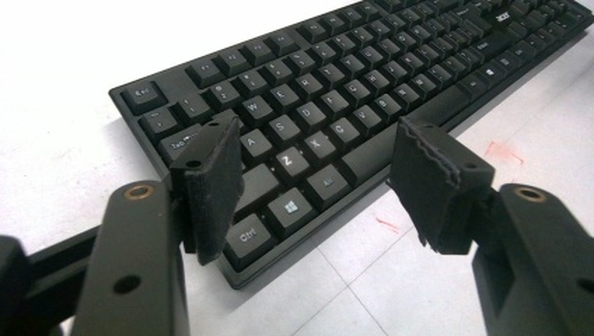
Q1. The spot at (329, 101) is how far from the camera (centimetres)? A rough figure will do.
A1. about 18 centimetres

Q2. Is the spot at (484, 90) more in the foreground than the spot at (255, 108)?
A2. no

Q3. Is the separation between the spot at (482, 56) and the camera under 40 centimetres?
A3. yes

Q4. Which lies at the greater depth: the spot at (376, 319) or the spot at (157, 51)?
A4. the spot at (157, 51)

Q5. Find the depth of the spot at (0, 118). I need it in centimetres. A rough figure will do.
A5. about 16 centimetres

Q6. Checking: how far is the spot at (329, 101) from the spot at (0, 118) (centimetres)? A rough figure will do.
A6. about 18 centimetres

